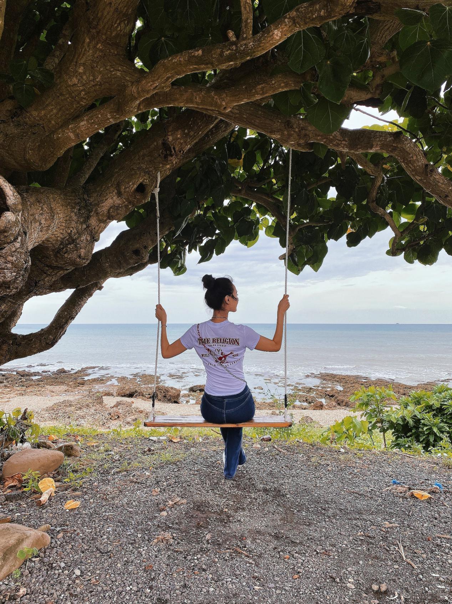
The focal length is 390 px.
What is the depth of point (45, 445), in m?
3.718
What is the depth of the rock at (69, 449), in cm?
357.2
